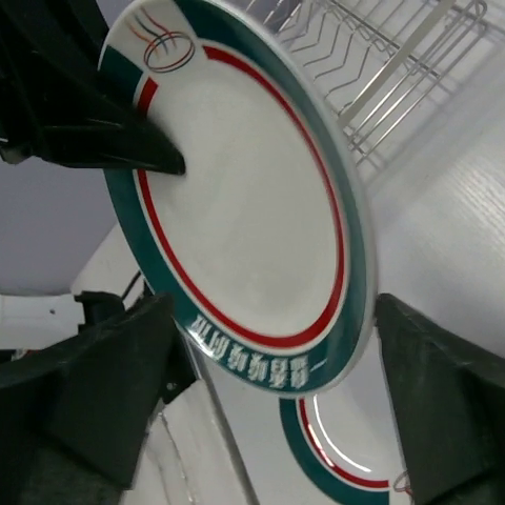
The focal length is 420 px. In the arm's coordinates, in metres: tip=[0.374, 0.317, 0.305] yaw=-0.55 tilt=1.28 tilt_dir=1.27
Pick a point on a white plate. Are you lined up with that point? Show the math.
White plate: pixel (257, 241)
Where the gripper would land if lowered straight down: (339, 317)
Error right in the image ~ -0.051 m
Error up in the image ~ 0.047 m
Image right, in the arm's axes = (cos(yaw), sin(yaw)) = (cos(-0.55), sin(-0.55)) = (0.853, -0.523)
Image up, in the arm's axes = (-sin(yaw), cos(yaw)) = (0.523, 0.853)
Move = error right * image right + error up * image up = -0.051 * (0.853, -0.523) + 0.047 * (0.523, 0.853) = (-0.019, 0.067) m
New position = tip + move = (0.374, 0.317) + (-0.019, 0.067) = (0.355, 0.384) m
Length of the move = sqrt((-0.019)**2 + 0.067**2) = 0.070 m
Lined up (within 0.02 m)? 0.070 >= 0.02, so no
